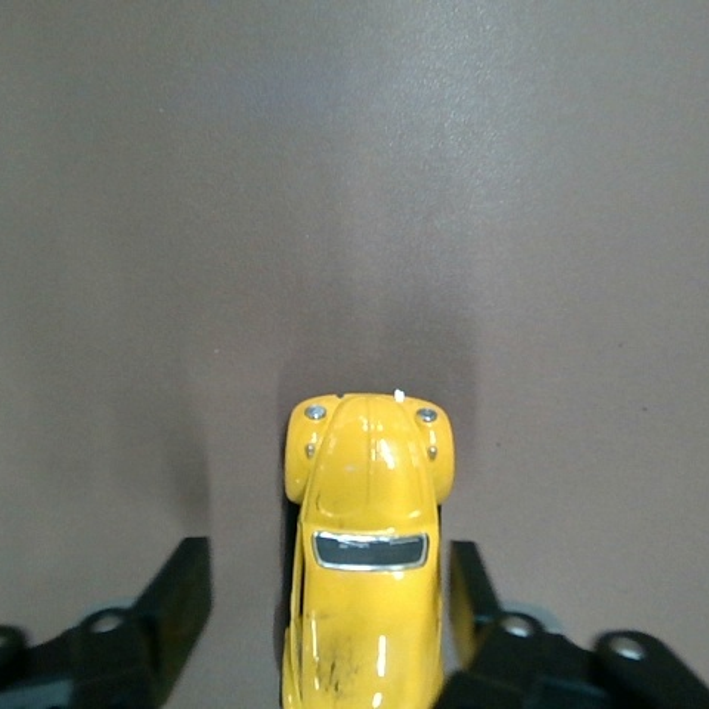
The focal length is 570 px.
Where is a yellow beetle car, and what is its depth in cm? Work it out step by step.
Pixel: (370, 457)
Opposite edges: (294, 549), (439, 551)
Apparent span = √((439 − 294)² + (551 − 549)²) = 145 px
Actual span ≈ 3.6 cm
Depth = focal length × actual span ÷ apparent span = 570 × 3.6 ÷ 145 = 14.2 cm
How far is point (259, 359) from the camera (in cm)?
16.9
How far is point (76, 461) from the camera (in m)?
0.17
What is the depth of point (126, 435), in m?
0.17
